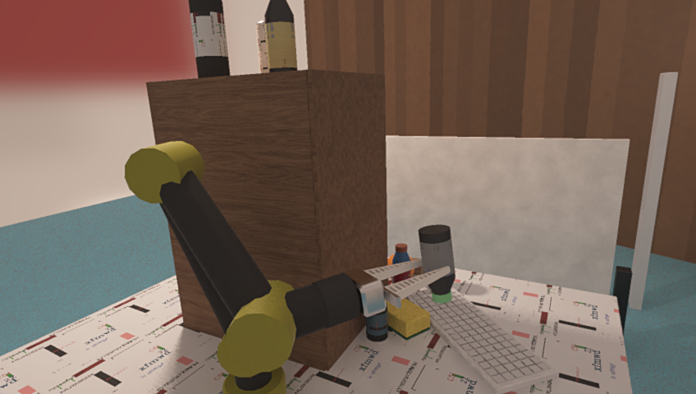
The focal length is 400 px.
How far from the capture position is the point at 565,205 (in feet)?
4.031

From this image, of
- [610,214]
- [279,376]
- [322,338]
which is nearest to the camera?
[279,376]

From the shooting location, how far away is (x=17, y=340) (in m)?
2.058

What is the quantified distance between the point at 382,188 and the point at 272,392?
1.552 ft

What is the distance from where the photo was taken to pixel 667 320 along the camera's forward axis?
2.002 m

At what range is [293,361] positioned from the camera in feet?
2.551

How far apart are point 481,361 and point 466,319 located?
0.140 meters

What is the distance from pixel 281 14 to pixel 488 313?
772 mm

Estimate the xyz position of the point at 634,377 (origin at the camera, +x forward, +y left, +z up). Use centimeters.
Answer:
(162.3, -116.2, -73.2)

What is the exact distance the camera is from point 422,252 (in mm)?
608

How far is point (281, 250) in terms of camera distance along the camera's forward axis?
28.51 inches

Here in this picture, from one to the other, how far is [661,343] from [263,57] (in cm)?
211.5

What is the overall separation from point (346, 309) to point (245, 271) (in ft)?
0.459

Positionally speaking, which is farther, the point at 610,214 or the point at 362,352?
the point at 610,214

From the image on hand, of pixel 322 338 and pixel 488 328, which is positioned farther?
pixel 488 328

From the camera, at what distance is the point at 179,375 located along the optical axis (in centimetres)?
75.1

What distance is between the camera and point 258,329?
46.7cm

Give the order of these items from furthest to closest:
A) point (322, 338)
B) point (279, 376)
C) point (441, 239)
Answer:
1. point (322, 338)
2. point (279, 376)
3. point (441, 239)

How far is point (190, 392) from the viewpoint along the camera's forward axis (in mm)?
705

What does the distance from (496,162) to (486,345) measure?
2.274ft

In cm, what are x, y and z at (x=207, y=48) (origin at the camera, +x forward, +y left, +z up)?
(73.1, 25.8, 27.3)

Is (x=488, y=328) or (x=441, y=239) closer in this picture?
(x=441, y=239)

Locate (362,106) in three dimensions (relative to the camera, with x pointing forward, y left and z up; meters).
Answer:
(0.788, -0.028, 0.179)
